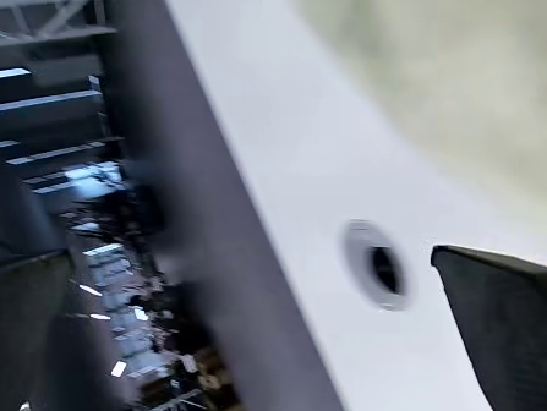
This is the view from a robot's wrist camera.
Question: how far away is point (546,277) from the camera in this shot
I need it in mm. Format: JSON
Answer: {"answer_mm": 59}

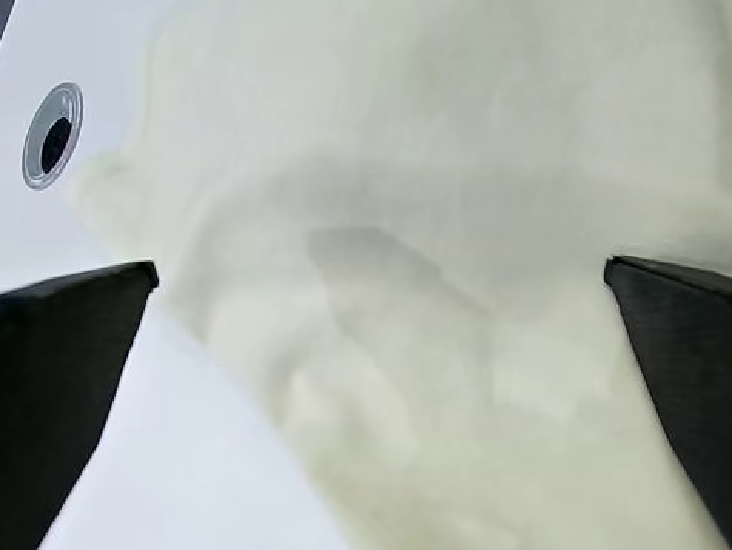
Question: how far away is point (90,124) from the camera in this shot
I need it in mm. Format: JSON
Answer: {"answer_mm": 280}

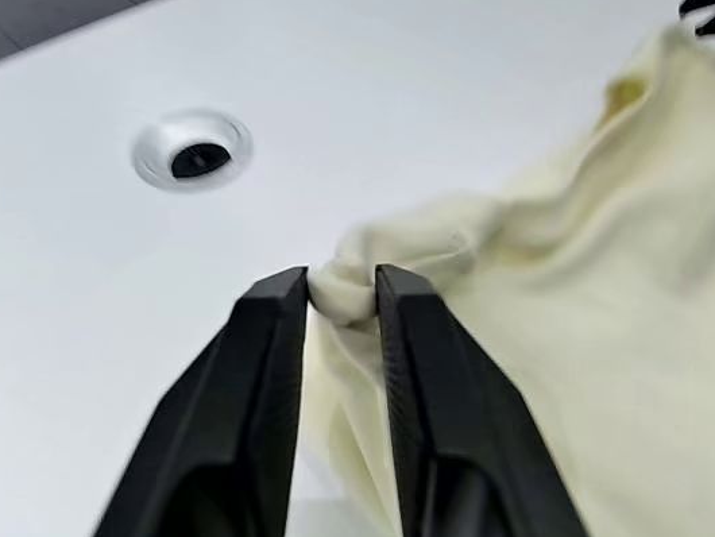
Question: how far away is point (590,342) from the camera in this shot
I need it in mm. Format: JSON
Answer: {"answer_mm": 156}

